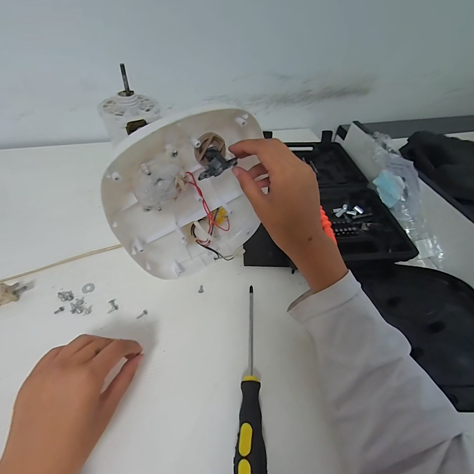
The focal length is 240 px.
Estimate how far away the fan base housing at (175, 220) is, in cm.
31.1
